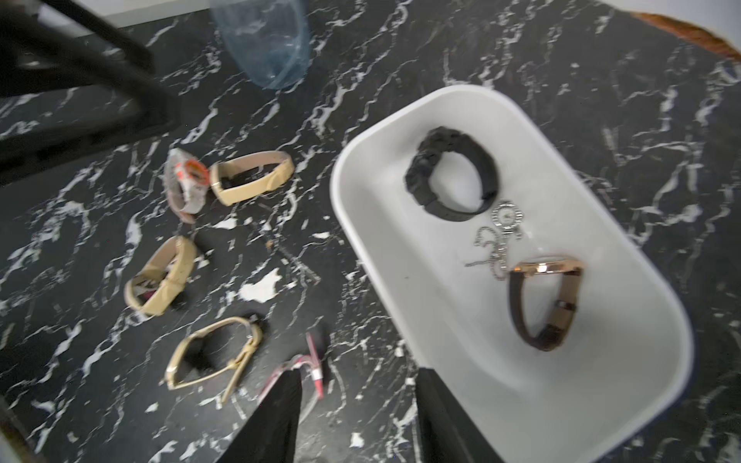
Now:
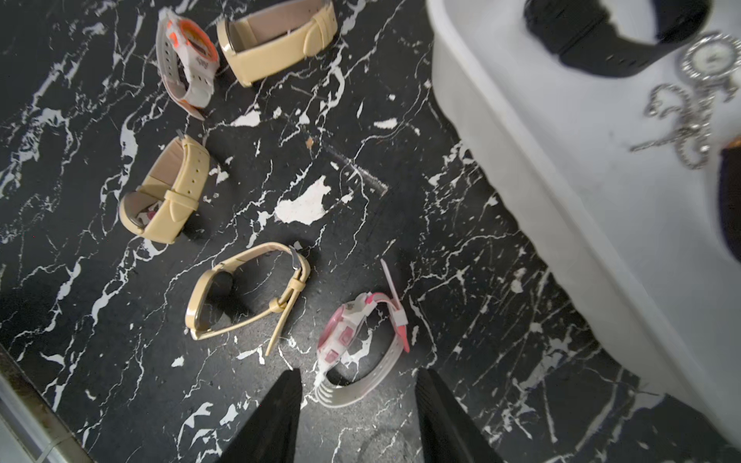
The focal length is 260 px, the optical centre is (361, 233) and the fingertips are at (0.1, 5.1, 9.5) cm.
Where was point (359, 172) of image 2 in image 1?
[301, 267]
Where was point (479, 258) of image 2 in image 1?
[376, 331]
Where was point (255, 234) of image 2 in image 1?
[223, 307]
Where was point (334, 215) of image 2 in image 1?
[281, 296]
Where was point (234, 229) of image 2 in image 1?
[208, 303]
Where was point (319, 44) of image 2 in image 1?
[279, 183]
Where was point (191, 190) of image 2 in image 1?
[180, 278]
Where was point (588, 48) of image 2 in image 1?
[434, 208]
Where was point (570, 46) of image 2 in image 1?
[427, 204]
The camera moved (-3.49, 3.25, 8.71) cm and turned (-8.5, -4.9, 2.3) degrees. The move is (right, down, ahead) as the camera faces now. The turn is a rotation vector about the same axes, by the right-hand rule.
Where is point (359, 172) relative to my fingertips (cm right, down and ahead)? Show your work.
Match in image 1: (301, 267)
Lens distortion: small, but non-square pixels can throw off triangulation
Depth ≈ 17.3 cm
Right of the camera ≈ -0.1 cm
Down from the camera ≈ -3.8 cm
Offset = (right, down, depth) − fingertips = (-0.1, -3.8, 17.3) − (0.1, 5.1, 9.5) = (-0.2, -8.9, 7.8) cm
Would the fingertips close on that exact spot? no
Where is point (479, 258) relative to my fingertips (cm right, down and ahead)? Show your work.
Match in image 1: (376, 331)
Lens distortion: small
With the camera's turn undone = (376, 331) rotated by (8.5, 4.9, -2.3) degrees = (400, 289)
Disparity in x = 400 − 479 = -79 px
Pixels from centre = 400 − 361 = 39 px
Depth = (focal length × move right − pixels from centre × move ahead) / disparity = (260 × (-3.49) − 39 × 8.71) / (-79) = (-907.4 − 339.69) / (-79) = -1247.09 / (-79) = 15.8 cm
Right of the camera = (x − centre x) × depth / focal length = (479 − 361) × 15.8 / 260 = 7.2 cm
Down from the camera = (y − centre y) × depth / focal length = (258 − 233) × 15.8 / 260 = 1.5 cm
Offset = (right, down, depth) − fingertips = (7.2, 1.5, 15.8) − (0.1, 5.1, 9.5) = (7.1, -3.6, 6.3) cm
Would the fingertips close on that exact spot? no
